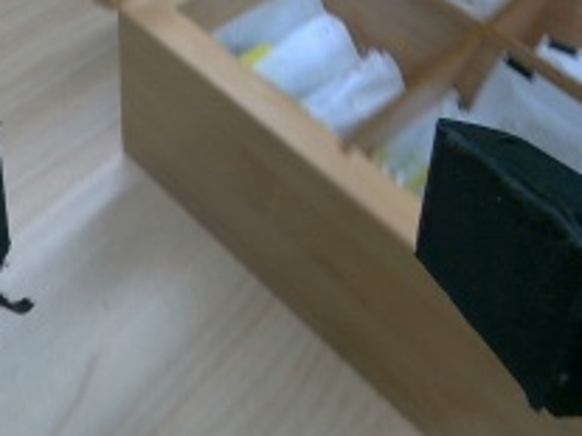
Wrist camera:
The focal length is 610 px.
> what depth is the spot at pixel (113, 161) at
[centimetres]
Looks like 23.3 centimetres.
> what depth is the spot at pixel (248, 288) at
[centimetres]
Looks like 21.9 centimetres.
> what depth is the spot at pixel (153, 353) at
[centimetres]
Looks like 19.9 centimetres.
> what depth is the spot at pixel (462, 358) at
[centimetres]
Looks like 16.7 centimetres.
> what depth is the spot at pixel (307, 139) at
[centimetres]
Looks like 16.3 centimetres.
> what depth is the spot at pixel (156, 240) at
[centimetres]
Looks like 22.0 centimetres.
